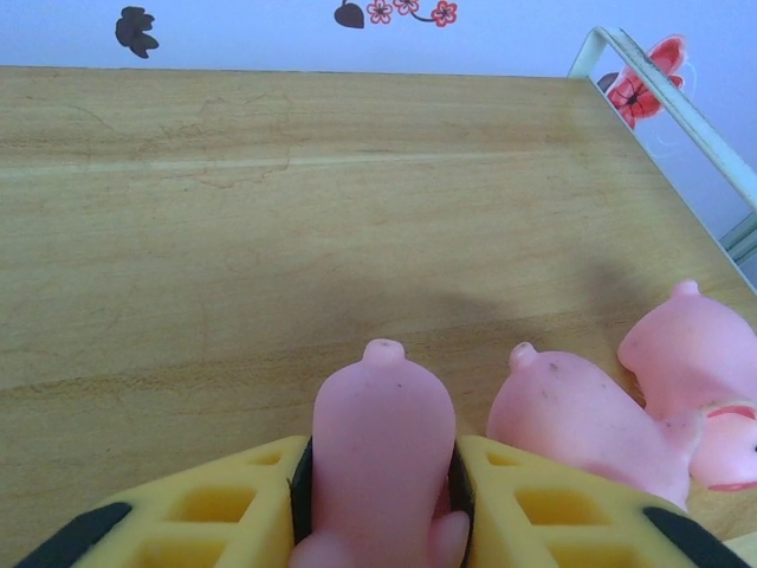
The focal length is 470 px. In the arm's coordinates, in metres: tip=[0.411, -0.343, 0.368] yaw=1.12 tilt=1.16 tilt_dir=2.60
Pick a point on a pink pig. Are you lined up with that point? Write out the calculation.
Pink pig: at (381, 414)
Where the gripper would land if it went straight down: (383, 429)
Gap right in the image ≈ -0.004 m
Gap up in the image ≈ -0.002 m
Image right, in the arm's axes = (cos(yaw), sin(yaw)) = (cos(1.12), sin(1.12)) = (0.436, 0.900)
Image up, in the arm's axes = (-sin(yaw), cos(yaw)) = (-0.900, 0.436)
Move = gap right × image right + gap up × image up = -0.004 × (0.436, 0.900) + (-0.002) × (-0.900, 0.436) = (0.000, -0.004) m
Target = tip + move = (0.411, -0.343) + (0.000, -0.004) = (0.411, -0.347) m
Length of the move = √(0.000² + (-0.004)²) = 0.004 m
Lined up (within 0.02 m)? 0.004 < 0.02, so yes
